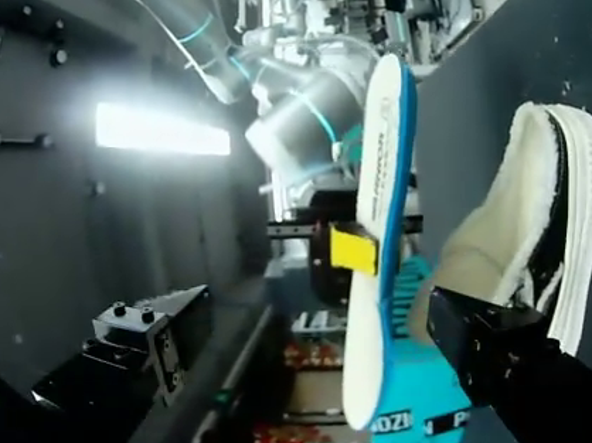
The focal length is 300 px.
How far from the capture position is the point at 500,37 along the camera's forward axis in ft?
0.69

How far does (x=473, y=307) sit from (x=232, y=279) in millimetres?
5367

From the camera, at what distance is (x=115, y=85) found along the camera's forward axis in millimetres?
2328

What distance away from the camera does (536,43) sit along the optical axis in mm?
156

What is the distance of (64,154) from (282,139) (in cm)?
249.2

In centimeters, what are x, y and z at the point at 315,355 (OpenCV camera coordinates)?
(24.2, 192.7, 396.7)

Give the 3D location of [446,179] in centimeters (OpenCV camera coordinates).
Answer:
(26.1, -7.0, 47.0)

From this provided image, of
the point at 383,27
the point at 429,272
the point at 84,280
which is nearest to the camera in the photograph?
the point at 429,272

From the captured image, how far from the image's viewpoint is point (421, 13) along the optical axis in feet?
5.55

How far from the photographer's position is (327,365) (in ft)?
12.77

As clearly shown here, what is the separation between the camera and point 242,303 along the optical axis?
4.93 meters

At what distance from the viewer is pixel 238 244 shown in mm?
5505

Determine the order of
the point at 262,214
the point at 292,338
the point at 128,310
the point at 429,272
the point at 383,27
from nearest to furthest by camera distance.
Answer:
the point at 128,310
the point at 429,272
the point at 383,27
the point at 292,338
the point at 262,214

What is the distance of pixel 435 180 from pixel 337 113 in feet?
0.91

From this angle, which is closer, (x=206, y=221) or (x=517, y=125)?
(x=517, y=125)

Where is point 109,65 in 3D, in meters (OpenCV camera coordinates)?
(-1.844, -1.424, 2.185)

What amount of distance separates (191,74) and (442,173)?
13.200ft

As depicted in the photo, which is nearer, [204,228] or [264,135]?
[264,135]

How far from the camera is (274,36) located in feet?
4.19

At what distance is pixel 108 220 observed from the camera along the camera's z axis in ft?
8.20

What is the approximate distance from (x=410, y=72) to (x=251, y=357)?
483.0cm

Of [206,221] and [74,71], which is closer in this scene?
[74,71]

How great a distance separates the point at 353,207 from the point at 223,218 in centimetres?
475.7
